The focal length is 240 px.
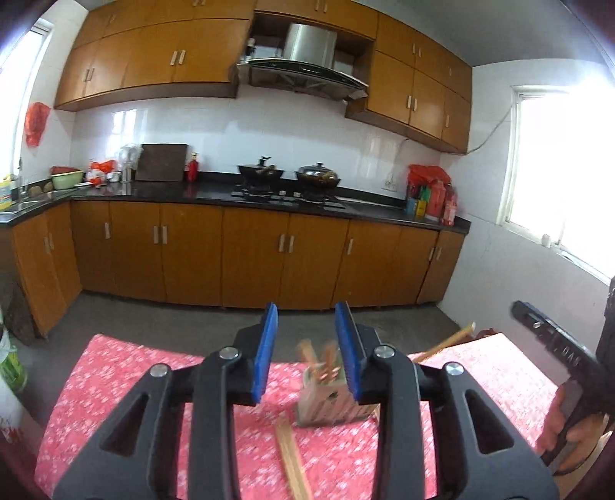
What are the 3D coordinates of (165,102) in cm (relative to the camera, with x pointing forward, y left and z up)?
(134.2, 111.8, 117.1)

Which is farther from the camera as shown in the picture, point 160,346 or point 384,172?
point 384,172

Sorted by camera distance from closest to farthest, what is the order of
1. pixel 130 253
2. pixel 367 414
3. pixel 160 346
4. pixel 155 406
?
pixel 155 406 → pixel 367 414 → pixel 160 346 → pixel 130 253

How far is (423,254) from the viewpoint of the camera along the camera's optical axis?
167.8 centimetres

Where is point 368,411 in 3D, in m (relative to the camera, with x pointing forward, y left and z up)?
(0.317, -0.103, -0.265)

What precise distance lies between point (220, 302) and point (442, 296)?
6.325ft

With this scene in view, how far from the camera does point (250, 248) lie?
1360mm

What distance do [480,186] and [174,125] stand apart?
256.0 centimetres

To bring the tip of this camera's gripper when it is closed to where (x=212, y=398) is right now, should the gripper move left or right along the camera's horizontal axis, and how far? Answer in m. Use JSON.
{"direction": "left", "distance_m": 0.027}

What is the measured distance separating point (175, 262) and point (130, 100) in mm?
1429

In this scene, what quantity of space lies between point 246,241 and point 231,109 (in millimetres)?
1060

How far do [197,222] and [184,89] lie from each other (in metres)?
0.971

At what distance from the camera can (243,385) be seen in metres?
0.064

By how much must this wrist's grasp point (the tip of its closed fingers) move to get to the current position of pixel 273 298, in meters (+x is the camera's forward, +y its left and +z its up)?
(1.398, 0.221, -0.275)

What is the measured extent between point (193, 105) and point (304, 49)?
3.051 feet

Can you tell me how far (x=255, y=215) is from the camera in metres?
1.295

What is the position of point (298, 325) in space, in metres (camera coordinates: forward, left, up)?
(1.527, 0.057, -0.496)

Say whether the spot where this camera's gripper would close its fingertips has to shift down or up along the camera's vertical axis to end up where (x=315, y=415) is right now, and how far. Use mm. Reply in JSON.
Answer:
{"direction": "down", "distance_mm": 212}

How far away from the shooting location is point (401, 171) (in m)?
2.000

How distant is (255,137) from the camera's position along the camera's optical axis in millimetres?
1632

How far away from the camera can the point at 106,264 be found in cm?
114.9

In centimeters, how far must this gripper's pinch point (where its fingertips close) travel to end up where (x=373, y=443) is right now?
33.8

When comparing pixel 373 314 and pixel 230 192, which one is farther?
pixel 373 314

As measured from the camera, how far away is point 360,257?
5.120 ft

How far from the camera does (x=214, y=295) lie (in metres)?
1.426

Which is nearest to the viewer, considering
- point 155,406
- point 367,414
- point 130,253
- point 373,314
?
point 155,406

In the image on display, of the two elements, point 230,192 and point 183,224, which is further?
point 230,192
